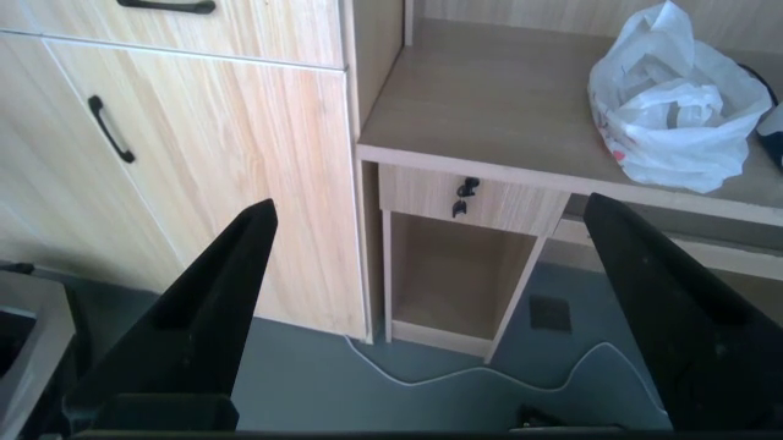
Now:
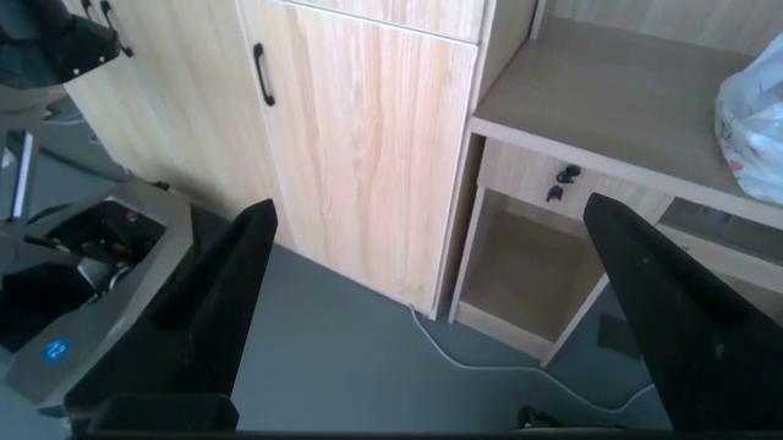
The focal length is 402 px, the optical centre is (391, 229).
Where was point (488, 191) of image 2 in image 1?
[394, 214]
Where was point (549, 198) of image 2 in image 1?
[455, 212]
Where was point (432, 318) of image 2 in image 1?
[369, 342]
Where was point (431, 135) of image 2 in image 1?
[319, 168]
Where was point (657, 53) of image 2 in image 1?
[529, 44]
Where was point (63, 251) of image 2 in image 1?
out of view
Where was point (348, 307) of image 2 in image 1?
[278, 352]
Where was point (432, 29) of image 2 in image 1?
[291, 60]
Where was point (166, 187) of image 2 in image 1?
[30, 269]
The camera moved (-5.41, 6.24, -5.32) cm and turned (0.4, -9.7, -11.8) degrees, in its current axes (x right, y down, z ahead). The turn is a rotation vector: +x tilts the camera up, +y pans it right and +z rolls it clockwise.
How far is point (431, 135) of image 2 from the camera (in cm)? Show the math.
Same point in image 1: (319, 168)
Lens distortion: small
With the camera's turn undone = (319, 168) rotated by (-0.4, 9.7, 11.8) degrees = (401, 165)
Shift in x = 401 - 431 = -30 px
Pixels from centre = 401 - 391 = 10 px
Depth = (focal length · move right - pixels from centre · move ahead) / shift = (402 · (-5.41) - 10 · (-5.32)) / (-30) = (-2174.82 - (-53.2)) / (-30) = -2121.62 / (-30) = 70.7 cm
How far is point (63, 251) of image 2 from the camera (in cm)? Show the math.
Same point in image 1: out of view, so can't triangulate
Depth ≈ 93.0 cm
